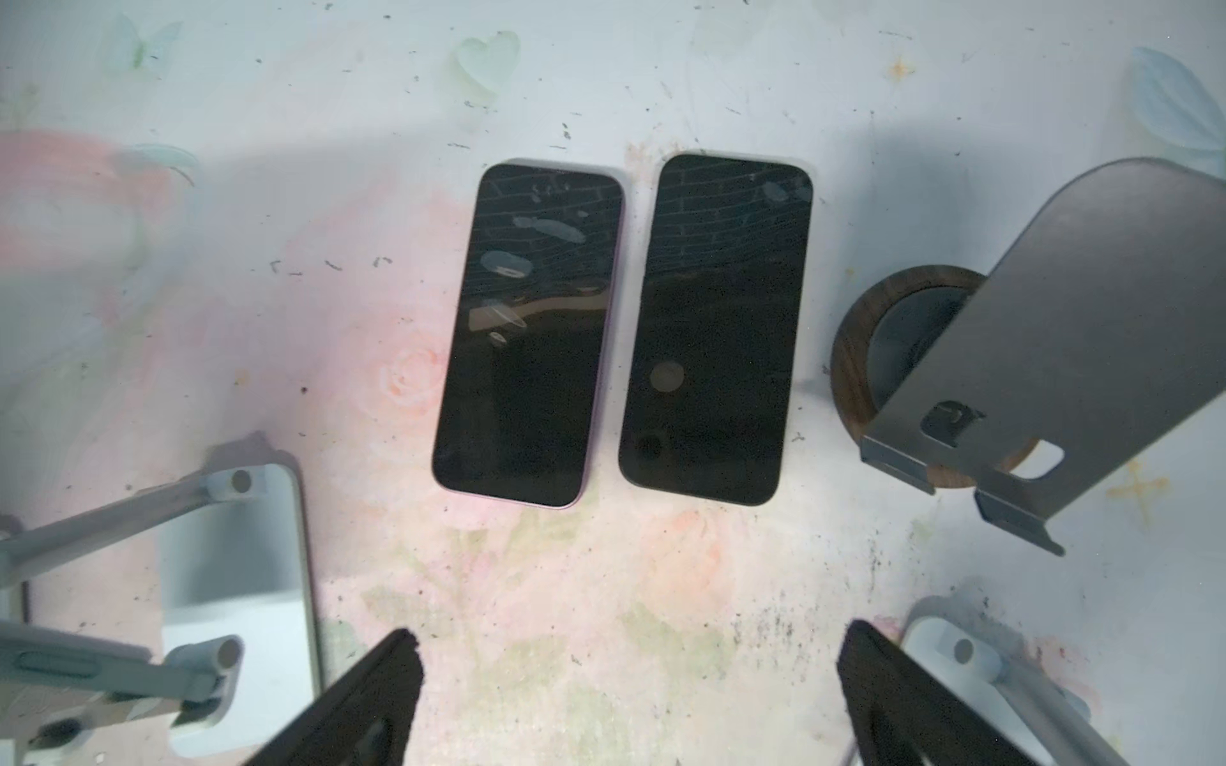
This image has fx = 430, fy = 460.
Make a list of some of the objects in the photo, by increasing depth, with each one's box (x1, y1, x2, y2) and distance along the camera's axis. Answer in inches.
1. silver metal folding stand: [860, 159, 1226, 555]; 4.8 in
2. silver metal folding stand: [0, 465, 318, 766]; 7.6 in
3. black smartphone: [619, 155, 814, 505]; 7.7 in
4. black smartphone: [432, 164, 624, 507]; 7.8 in

